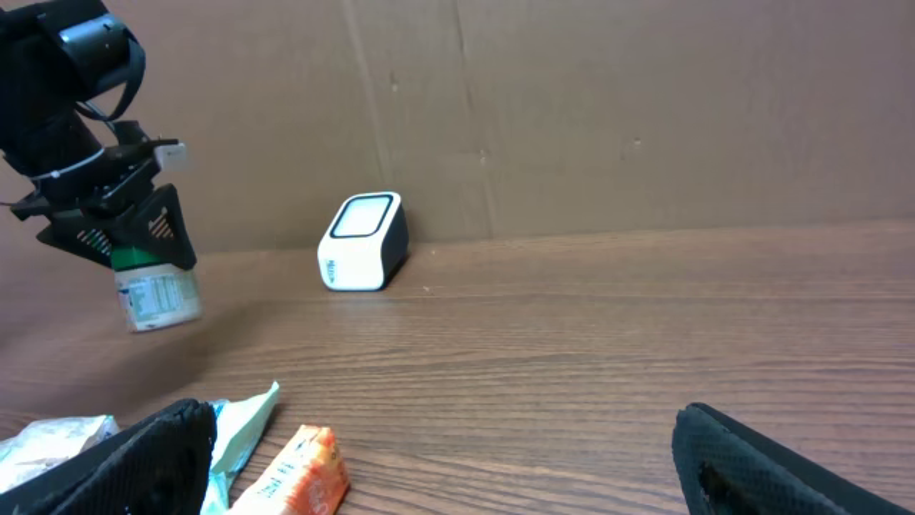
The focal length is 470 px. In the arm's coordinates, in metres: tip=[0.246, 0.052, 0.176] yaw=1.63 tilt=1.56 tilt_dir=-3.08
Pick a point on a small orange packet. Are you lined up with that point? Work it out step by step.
Small orange packet: pixel (300, 487)
Where the gripper would land, going straight down: below the picture
Error right in the picture ≈ -0.115 m
Error up in the picture ≈ 0.112 m
Picture right, in the arm's axes = (cos(yaw), sin(yaw)) = (cos(1.63), sin(1.63)) = (-0.059, 0.998)
Picture up, in the arm's axes = (-sin(yaw), cos(yaw)) = (-0.998, -0.059)
Move = error right × picture right + error up × picture up = -0.115 × (-0.059, 0.998) + 0.112 × (-0.998, -0.059) = (-0.105, -0.121) m
Goal = tip + move = (0.246, 0.052) + (-0.105, -0.121) = (0.141, -0.069) m
Distance to move = √((-0.105)² + (-0.121)²) = 0.160 m
Lined up (within 0.02 m)? 0.160 ≥ 0.02, so no
